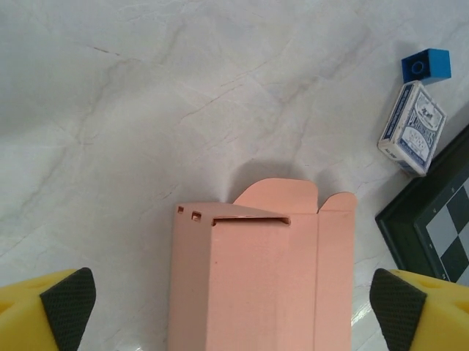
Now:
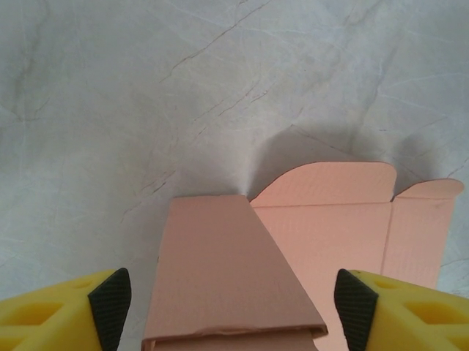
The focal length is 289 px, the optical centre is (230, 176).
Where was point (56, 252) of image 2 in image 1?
[88, 242]
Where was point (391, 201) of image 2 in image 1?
[317, 213]
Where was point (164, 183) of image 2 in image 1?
[171, 192]
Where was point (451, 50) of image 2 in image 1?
[338, 121]
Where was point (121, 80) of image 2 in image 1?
[148, 123]
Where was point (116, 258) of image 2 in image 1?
[131, 249]
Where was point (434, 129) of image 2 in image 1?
[336, 167]
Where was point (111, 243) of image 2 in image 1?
[129, 237]
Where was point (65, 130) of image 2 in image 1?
[108, 152]
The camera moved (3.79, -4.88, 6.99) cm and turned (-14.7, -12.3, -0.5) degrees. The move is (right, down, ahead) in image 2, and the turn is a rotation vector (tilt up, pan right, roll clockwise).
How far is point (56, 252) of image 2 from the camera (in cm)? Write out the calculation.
Same point in image 1: (88, 242)
Lens distortion: small
Without the rotation = (88, 242) rotated by (14.7, 12.3, 0.5) degrees = (161, 164)
Shift in x = 161 - 56 = 105 px
Pixels from centre = 161 - 230 = -69 px
Depth = (focal length · move right - pixels from centre · move ahead) / shift = (289 · 3.79 - (-69) · 6.99) / 105 = (1095.31 - (-482.31)) / 105 = 1577.62 / 105 = 15.0 cm
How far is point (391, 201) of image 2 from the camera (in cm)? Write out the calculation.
Same point in image 1: (317, 213)
Lens distortion: small
Without the rotation = (317, 213) rotated by (14.7, 12.3, 0.5) degrees = (391, 139)
Shift in y = 139 - 201 = -62 px
Pixels from centre = 139 - 176 = -37 px
Depth = (focal length · move down - pixels from centre · move ahead) / shift = (289 · (-4.88) - (-37) · 6.99) / (-62) = (-1410.32 - (-258.63)) / (-62) = -1151.69 / (-62) = 18.6 cm
